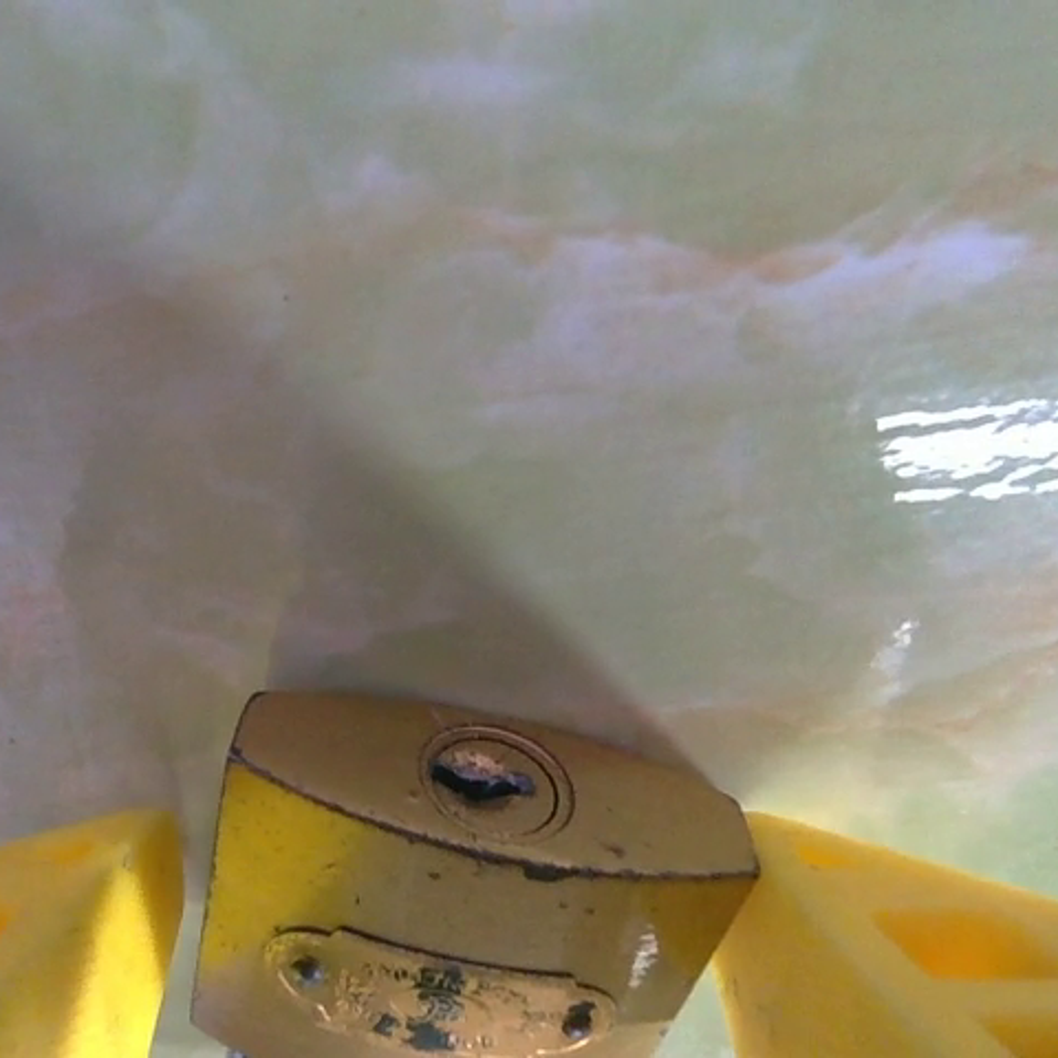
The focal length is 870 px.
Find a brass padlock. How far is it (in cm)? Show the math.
Location: (441, 880)
Edges: (214, 866), (727, 923)
Apparent span = √((727 - 214)² + (923 - 866)²) = 516 px
True span ≈ 4.5 cm
Distance from the camera = focal length · true span / apparent span = 870 · 4.5 / 516 = 7.6 cm
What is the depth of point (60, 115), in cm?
6.2
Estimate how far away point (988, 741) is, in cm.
8.2
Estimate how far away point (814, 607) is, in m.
0.08
